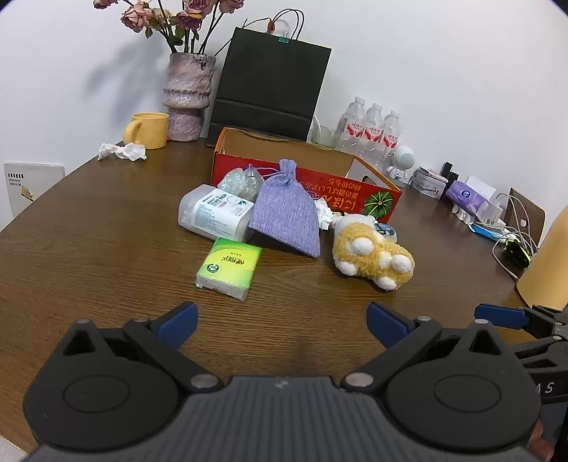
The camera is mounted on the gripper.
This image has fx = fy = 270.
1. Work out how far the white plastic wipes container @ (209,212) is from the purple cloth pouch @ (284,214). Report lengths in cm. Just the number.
8.8
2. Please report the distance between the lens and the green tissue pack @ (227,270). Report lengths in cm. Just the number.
24.2
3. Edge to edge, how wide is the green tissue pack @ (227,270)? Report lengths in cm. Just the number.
4.8
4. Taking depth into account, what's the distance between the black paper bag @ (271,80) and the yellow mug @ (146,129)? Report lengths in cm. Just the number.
32.0
